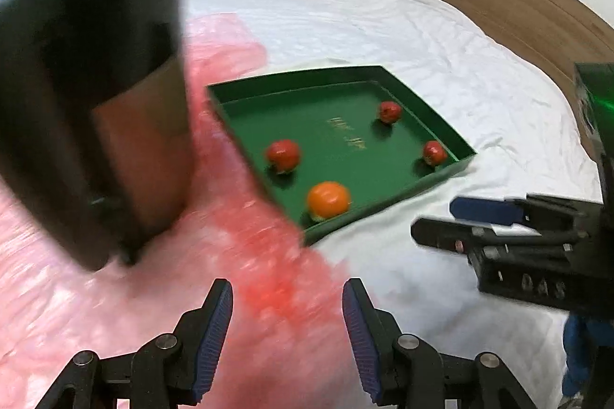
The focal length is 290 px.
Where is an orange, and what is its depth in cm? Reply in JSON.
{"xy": [328, 199], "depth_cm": 23.8}
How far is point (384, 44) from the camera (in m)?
0.547
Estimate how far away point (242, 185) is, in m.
0.251
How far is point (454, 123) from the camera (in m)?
0.401
